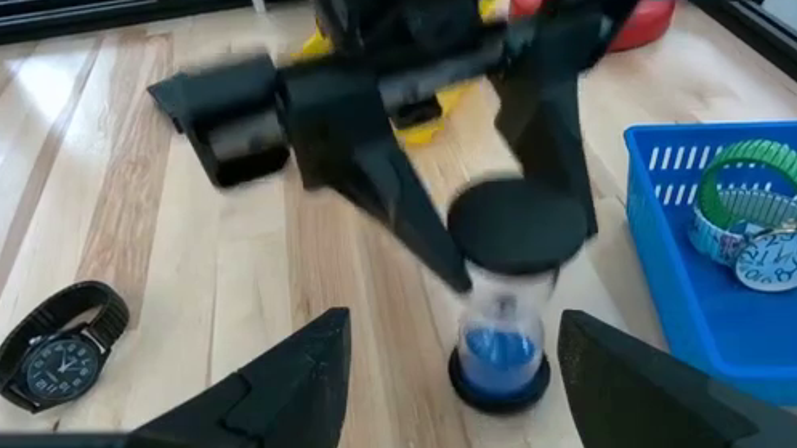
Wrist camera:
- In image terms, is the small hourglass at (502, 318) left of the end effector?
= no
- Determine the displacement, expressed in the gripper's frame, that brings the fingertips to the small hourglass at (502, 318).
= right: 2.4 cm, down: 3.5 cm, forward: 7.0 cm
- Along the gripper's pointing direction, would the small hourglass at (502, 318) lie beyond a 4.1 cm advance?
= yes
